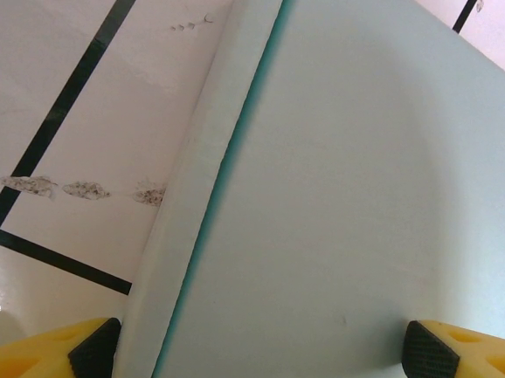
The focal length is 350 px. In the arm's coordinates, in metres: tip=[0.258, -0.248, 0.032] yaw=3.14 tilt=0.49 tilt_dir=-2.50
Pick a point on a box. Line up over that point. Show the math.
Box: at (356, 189)
Spot straight below the gripper: (263, 335)
Gap right in the picture ≈ 0.027 m
Gap up in the picture ≈ 0.038 m
Picture right, in the arm's axes = (cos(yaw), sin(yaw)) = (cos(3.14), sin(3.14)) = (-1.000, 0.002)
Picture up, in the arm's axes = (-sin(yaw), cos(yaw)) = (-0.002, -1.000)
Move = gap right × picture right + gap up × picture up = 0.027 × (-1.000, 0.002) + 0.038 × (-0.002, -1.000) = (-0.027, -0.038) m
New position = tip + move = (0.258, -0.248) + (-0.027, -0.038) = (0.231, -0.286) m
Distance to move = √((-0.027)² + (-0.038)²) = 0.047 m
Lined up before moving (within 0.02 m)? 0.047 ≥ 0.02, so no
